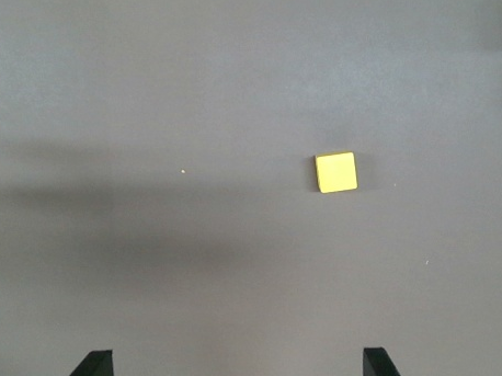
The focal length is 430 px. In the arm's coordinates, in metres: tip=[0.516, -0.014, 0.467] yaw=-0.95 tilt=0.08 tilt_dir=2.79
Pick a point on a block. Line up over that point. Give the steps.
Block: pixel (335, 172)
Going straight down, the gripper lands at: (278, 190)
Offset right in the image ≈ 0.079 m
Offset up in the image ≈ 0.031 m
Image right, in the arm's axes = (cos(yaw), sin(yaw)) = (cos(-0.95), sin(-0.95)) = (0.582, -0.813)
Image up, in the arm's axes = (-sin(yaw), cos(yaw)) = (0.813, 0.582)
Move = offset right × image right + offset up × image up = 0.079 × (0.582, -0.813) + 0.031 × (0.813, 0.582) = (0.071, -0.046) m
Target = tip + move = (0.516, -0.014) + (0.071, -0.046) = (0.587, -0.060) m
Length of the move = √(0.071² + (-0.046)²) = 0.085 m
Lined up before the move (within 0.02 m)? 0.085 ≥ 0.02, so no
